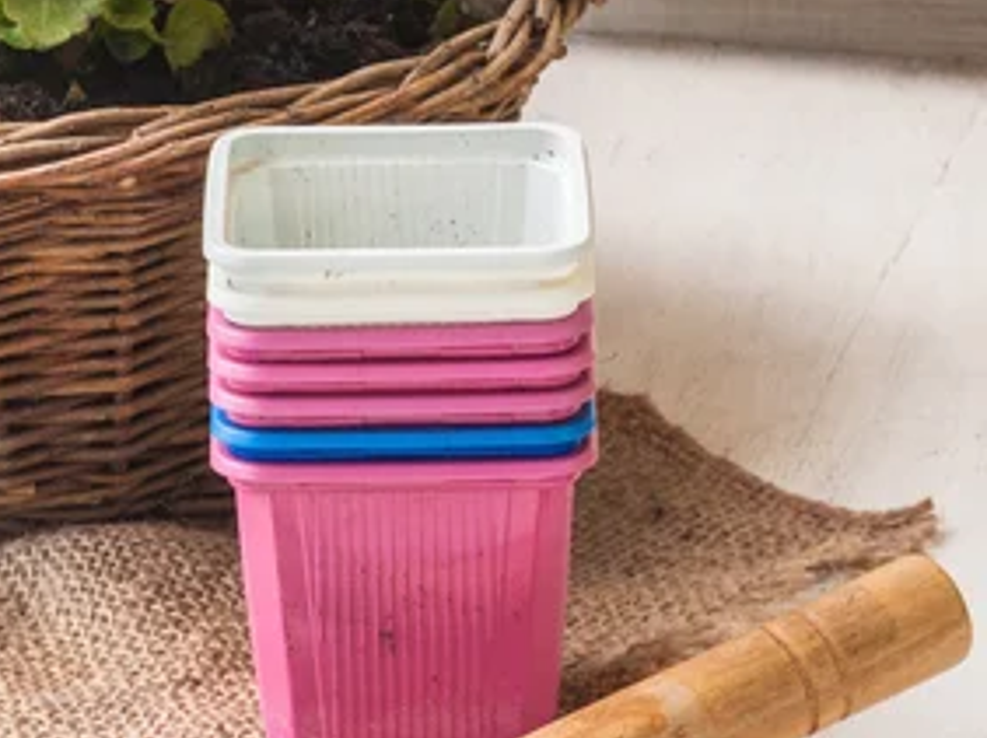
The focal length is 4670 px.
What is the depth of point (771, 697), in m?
0.892
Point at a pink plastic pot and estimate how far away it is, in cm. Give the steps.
Location: (404, 606)
Edge pixels: (257, 676), (593, 459)
Size in the image = √((593 − 257)² + (676 − 459)²) = 400 px
Actual size ≈ 7.7 cm
Distance from the camera = focal length × actual size / size in the image = 4670 × 7.7 / 400 = 89.9 cm
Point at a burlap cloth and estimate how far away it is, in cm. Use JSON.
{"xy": [15, 662], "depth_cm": 96.8}
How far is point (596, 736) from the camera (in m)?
0.881
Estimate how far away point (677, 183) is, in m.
1.188
